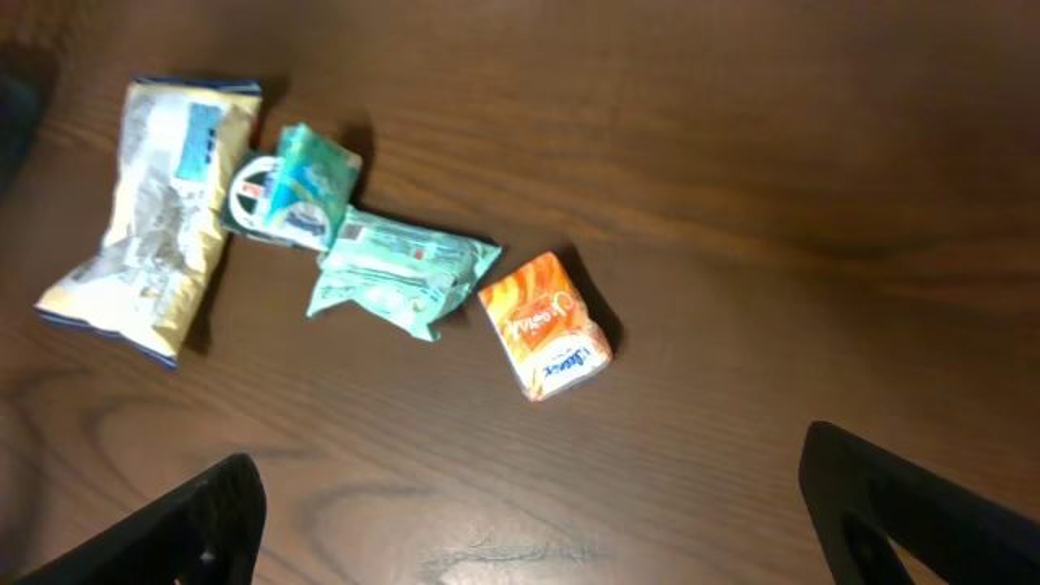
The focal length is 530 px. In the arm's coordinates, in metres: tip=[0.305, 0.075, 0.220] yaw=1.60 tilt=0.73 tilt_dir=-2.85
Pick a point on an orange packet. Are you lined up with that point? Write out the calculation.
Orange packet: at (558, 348)
Going straight down, the gripper lands at: (605, 452)
Gap right in the image ≈ -0.021 m
Gap up in the image ≈ 0.057 m
Image right, in the arm's axes = (cos(yaw), sin(yaw)) = (cos(1.60), sin(1.60)) = (-0.029, 1.000)
Image up, in the arm's axes = (-sin(yaw), cos(yaw)) = (-1.000, -0.029)
Move = gap right × image right + gap up × image up = -0.021 × (-0.029, 1.000) + 0.057 × (-1.000, -0.029) = (-0.056, -0.023) m
Goal = tip + move = (0.305, 0.075) + (-0.056, -0.023) = (0.249, 0.052) m
Length of the move = √((-0.056)² + (-0.023)²) = 0.061 m
Lined up (within 0.02 m)? 0.061 ≥ 0.02, so no
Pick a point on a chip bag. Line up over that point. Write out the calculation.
Chip bag: at (127, 298)
Going straight down, the gripper lands at: (605, 452)
Gap right in the image ≈ -0.322 m
Gap up in the image ≈ 0.100 m
Image right, in the arm's axes = (cos(yaw), sin(yaw)) = (cos(1.60), sin(1.60)) = (-0.029, 1.000)
Image up, in the arm's axes = (-sin(yaw), cos(yaw)) = (-1.000, -0.029)
Move = gap right × image right + gap up × image up = -0.322 × (-0.029, 1.000) + 0.100 × (-1.000, -0.029) = (-0.091, -0.325) m
Goal = tip + move = (0.305, 0.075) + (-0.091, -0.325) = (0.214, -0.250) m
Length of the move = √((-0.091)² + (-0.325)²) = 0.337 m
Already lined up (within 0.02 m)? 0.337 ≥ 0.02, so no
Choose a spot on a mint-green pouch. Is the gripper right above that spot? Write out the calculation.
Mint-green pouch: at (407, 268)
Going straight down, the gripper lands at: (605, 452)
Gap right in the image ≈ -0.116 m
Gap up in the image ≈ 0.110 m
Image right, in the arm's axes = (cos(yaw), sin(yaw)) = (cos(1.60), sin(1.60)) = (-0.029, 1.000)
Image up, in the arm's axes = (-sin(yaw), cos(yaw)) = (-1.000, -0.029)
Move = gap right × image right + gap up × image up = -0.116 × (-0.029, 1.000) + 0.110 × (-1.000, -0.029) = (-0.107, -0.119) m
Goal = tip + move = (0.305, 0.075) + (-0.107, -0.119) = (0.198, -0.044) m
Length of the move = √((-0.107)² + (-0.119)²) = 0.160 m
Lined up (within 0.02 m)? 0.160 ≥ 0.02, so no
